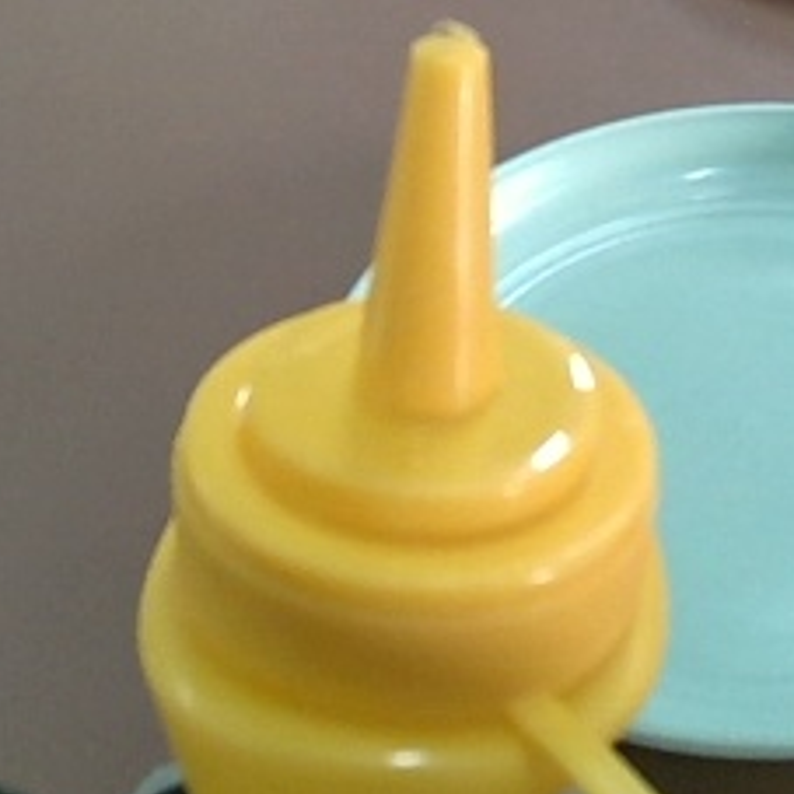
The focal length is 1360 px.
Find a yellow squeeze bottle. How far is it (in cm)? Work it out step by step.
Position in the image: (407, 596)
Opposite edges: (170, 730), (656, 543)
Apparent size = √((656 - 170)² + (730 - 543)²) = 521 px
True size ≈ 4.1 cm
Depth = focal length · true size / apparent size = 1360 · 4.1 / 521 = 10.7 cm
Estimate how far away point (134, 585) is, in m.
0.309
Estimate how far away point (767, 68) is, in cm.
44.8
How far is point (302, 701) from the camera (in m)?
0.101
